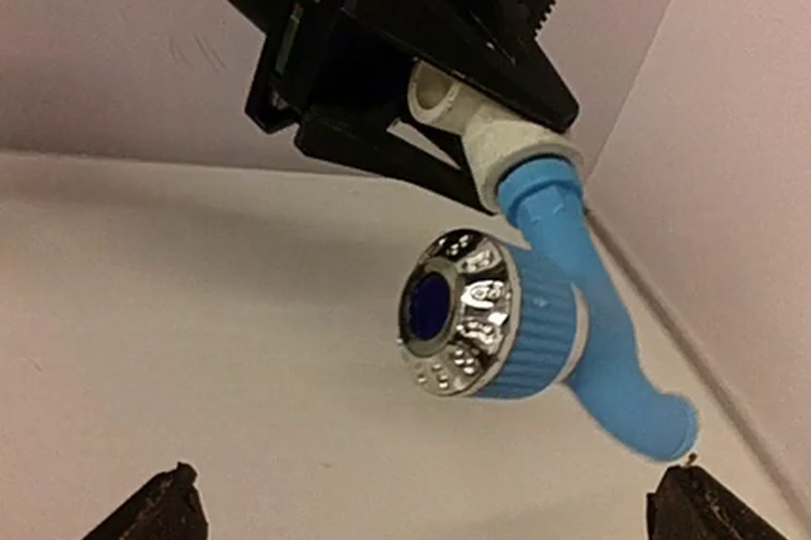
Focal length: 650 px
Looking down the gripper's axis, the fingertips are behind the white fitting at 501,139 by 12.7 centimetres.
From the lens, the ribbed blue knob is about 14.8 centimetres away.
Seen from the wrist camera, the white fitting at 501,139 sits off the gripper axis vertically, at 0.9 centimetres up.
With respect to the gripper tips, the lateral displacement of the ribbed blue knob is 1.3 centimetres to the right.
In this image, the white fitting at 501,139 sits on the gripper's right.
